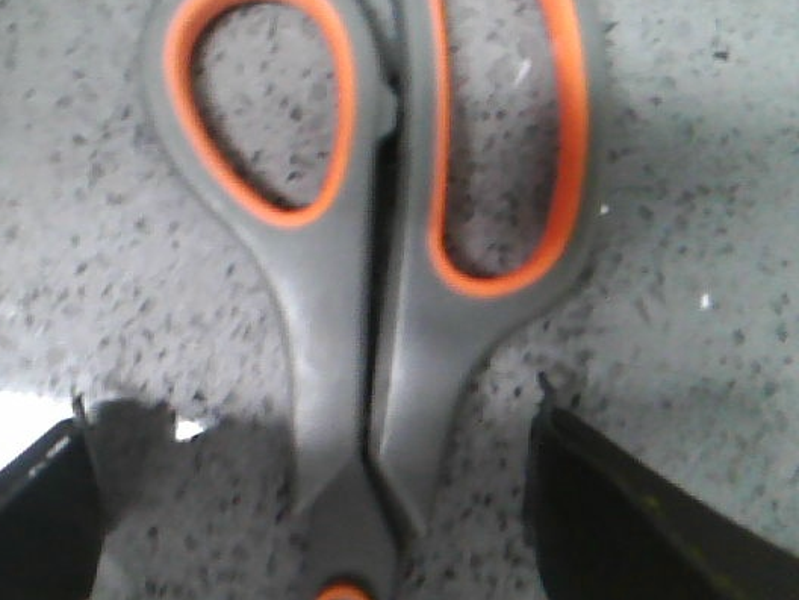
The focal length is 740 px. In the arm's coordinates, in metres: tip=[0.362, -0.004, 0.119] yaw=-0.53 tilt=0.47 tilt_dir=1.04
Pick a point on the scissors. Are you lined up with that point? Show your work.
Scissors: pixel (386, 352)
Where the gripper would land: (324, 469)
Offset right in the image ≈ 0.010 m
Offset up in the image ≈ 0.018 m
Image right, in the arm's axes = (cos(yaw), sin(yaw)) = (cos(-0.53), sin(-0.53)) = (0.863, -0.506)
Image up, in the arm's axes = (-sin(yaw), cos(yaw)) = (0.506, 0.863)
Move = offset right · image right + offset up · image up = 0.010 · (0.863, -0.506) + 0.018 · (0.506, 0.863) = (0.018, 0.010) m
Target = tip + move = (0.362, -0.004) + (0.018, 0.010) = (0.380, 0.006) m
Length of the move = √(0.018² + 0.010²) = 0.021 m
Lined up (within 0.02 m)? 0.021 ≥ 0.02, so no
